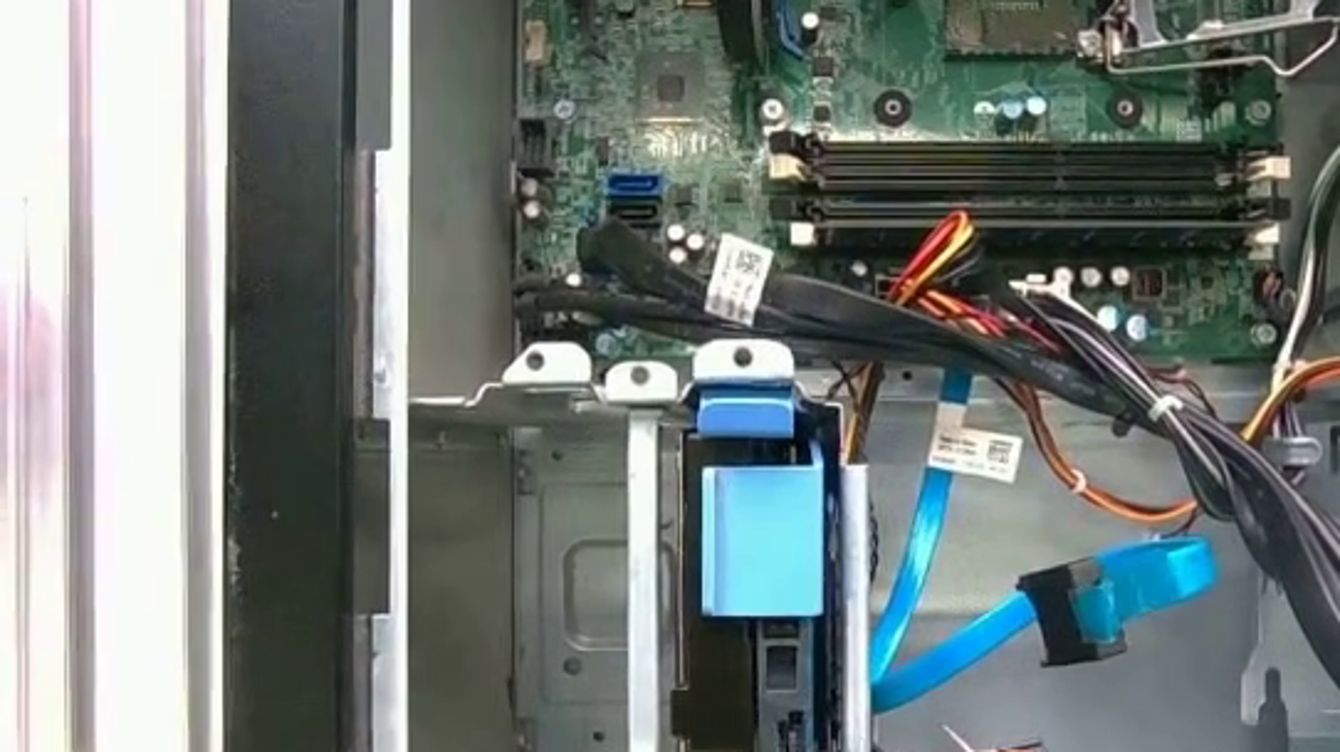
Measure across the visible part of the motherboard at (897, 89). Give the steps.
Physical size ≈ 24.3 cm
Edges: (520, 89), (1276, 89)
Size in pixels = 1276 − 520 = 756 px
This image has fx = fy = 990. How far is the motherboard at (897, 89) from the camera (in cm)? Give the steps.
Depth = focal length × physical size ÷ size in pixels = 990 × 24.3 ÷ 756 = 31.8 cm
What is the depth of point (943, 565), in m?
0.327
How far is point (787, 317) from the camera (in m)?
0.242
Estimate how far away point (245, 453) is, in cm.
15.3
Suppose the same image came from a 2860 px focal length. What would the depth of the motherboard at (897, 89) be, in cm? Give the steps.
Depth = focal length × physical size ÷ size in pixels = 2860 × 24.3 ÷ 756 = 91.9 cm
